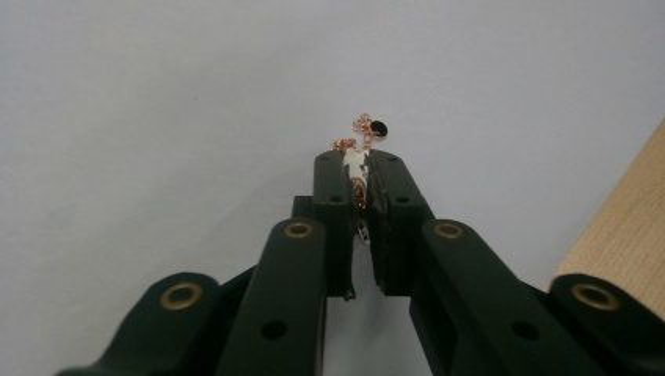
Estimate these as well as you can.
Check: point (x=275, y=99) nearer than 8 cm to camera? no
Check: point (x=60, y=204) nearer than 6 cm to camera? no
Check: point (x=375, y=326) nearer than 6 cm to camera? no
